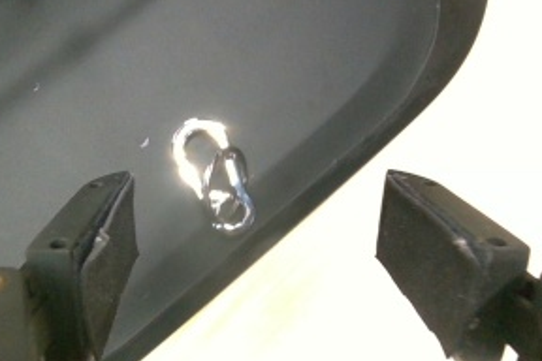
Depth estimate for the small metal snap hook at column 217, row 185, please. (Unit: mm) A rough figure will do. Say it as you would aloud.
One hundred sixty-seven millimetres.
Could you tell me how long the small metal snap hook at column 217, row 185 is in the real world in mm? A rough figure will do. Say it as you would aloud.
Forty-eight millimetres.
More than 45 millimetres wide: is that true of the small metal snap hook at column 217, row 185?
No.
